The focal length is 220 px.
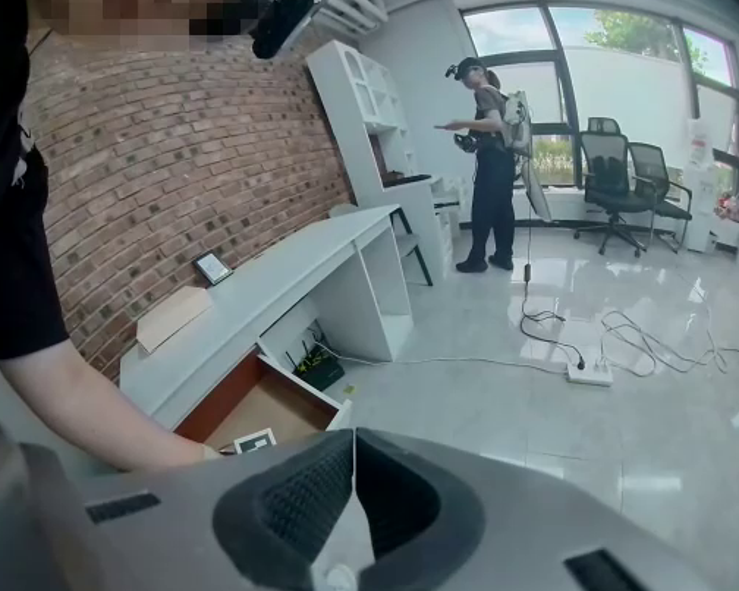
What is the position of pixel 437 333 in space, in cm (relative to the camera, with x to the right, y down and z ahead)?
(41.6, 22.5, 131.0)

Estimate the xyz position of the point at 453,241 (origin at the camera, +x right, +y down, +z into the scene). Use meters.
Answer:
(0.944, -0.620, 2.442)

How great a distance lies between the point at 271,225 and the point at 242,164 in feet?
1.183

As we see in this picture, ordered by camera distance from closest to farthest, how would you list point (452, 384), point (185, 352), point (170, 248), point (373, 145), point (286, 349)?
point (185, 352) → point (170, 248) → point (452, 384) → point (286, 349) → point (373, 145)

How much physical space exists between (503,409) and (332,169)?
6.105ft

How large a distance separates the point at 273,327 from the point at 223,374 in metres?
0.680

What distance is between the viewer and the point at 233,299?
0.587 meters

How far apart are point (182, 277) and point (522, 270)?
2.196m

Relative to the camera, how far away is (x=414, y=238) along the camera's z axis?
154.1 cm

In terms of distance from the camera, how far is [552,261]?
1620 mm

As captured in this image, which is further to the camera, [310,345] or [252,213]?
[310,345]

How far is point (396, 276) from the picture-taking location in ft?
4.183

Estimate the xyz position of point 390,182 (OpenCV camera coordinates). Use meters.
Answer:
(0.179, -0.923, 1.754)

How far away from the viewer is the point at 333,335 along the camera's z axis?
129.2 cm

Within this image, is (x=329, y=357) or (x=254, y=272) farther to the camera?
(x=329, y=357)

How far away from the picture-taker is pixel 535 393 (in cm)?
80.0

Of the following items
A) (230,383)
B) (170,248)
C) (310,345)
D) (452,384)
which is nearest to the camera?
(230,383)

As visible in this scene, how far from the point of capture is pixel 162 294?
68.5 cm

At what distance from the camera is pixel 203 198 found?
2.735ft

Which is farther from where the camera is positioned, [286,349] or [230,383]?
[286,349]

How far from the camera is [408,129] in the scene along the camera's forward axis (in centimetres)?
217.1

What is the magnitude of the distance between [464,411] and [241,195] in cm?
147.7

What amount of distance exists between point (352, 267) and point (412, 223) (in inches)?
35.65
